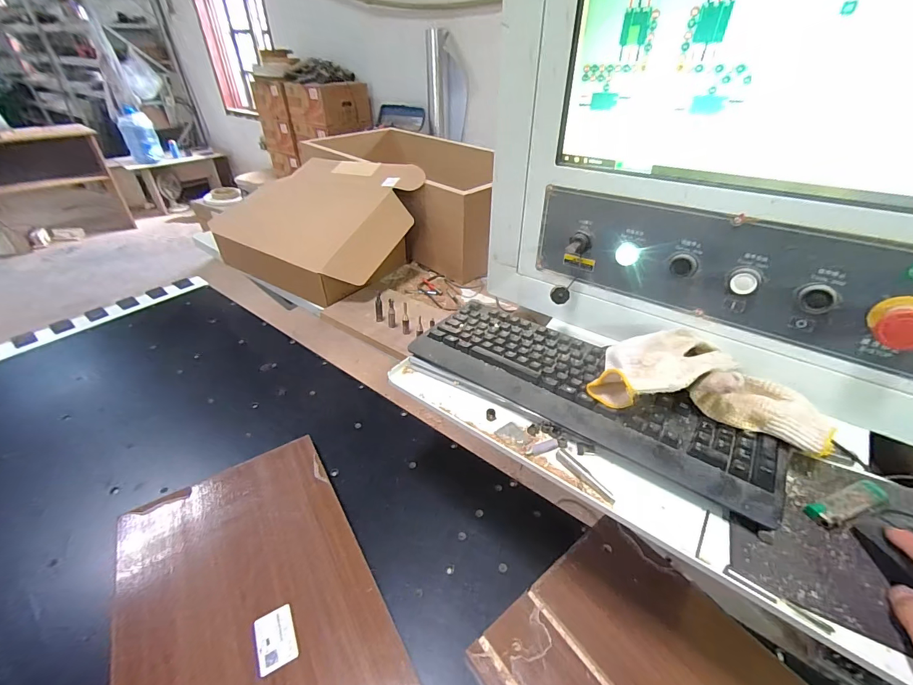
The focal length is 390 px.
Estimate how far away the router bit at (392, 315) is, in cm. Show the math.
Edges: (390, 298), (392, 328)
True size: about 5.5 cm
Size in the image = sqrt((392 - 390)^2 + (328 - 298)^2) = 30 px
Distance = focal length * true size / size in the image = 390 * 5.5 / 30 = 71.5 cm
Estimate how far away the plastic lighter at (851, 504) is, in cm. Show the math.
Edges: (813, 520), (882, 488)
True size: about 7.5 cm
Size in the image = sqrt((882 - 813)^2 + (520 - 488)^2) = 76 px
Distance = focal length * true size / size in the image = 390 * 7.5 / 76 = 38.5 cm
